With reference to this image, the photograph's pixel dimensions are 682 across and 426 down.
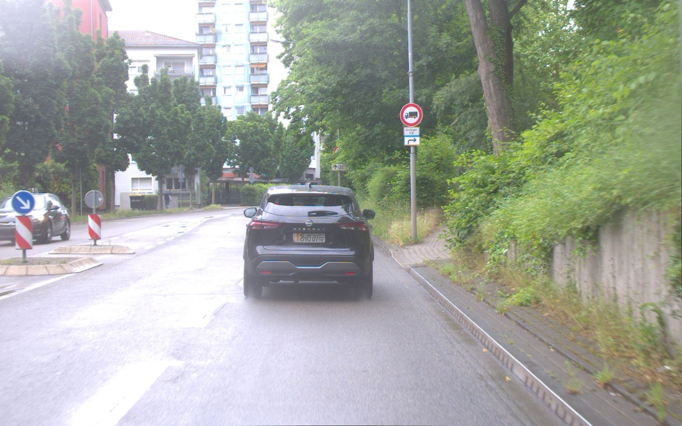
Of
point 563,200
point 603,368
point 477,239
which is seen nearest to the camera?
point 603,368

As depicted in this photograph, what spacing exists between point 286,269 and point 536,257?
3.30 m

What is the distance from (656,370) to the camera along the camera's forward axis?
836 centimetres

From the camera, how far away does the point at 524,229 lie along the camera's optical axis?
53.6 ft

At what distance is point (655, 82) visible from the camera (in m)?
11.0

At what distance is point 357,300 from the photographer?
16111 millimetres

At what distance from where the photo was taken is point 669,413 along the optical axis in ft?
23.6

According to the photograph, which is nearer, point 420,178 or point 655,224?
point 655,224

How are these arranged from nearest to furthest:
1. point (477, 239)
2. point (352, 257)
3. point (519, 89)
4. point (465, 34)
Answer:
point (352, 257)
point (477, 239)
point (519, 89)
point (465, 34)

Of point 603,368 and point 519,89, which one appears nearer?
point 603,368

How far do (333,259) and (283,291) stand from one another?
786 mm

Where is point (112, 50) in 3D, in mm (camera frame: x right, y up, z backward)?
(-14476, 10043, -77676)

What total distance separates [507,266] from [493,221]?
204cm

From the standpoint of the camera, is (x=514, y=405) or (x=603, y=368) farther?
(x=603, y=368)

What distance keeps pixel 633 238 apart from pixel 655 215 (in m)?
0.75

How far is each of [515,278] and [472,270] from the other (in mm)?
2234

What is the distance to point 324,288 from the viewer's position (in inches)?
631

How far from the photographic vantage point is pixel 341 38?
3933 centimetres

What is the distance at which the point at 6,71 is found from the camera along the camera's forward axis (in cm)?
4884

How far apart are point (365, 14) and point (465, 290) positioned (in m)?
23.7

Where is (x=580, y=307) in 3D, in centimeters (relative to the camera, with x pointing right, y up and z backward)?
(238, -97, -1197)

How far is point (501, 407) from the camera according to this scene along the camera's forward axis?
8598 mm

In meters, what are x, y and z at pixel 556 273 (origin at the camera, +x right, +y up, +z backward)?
(2.47, -0.74, -13.80)
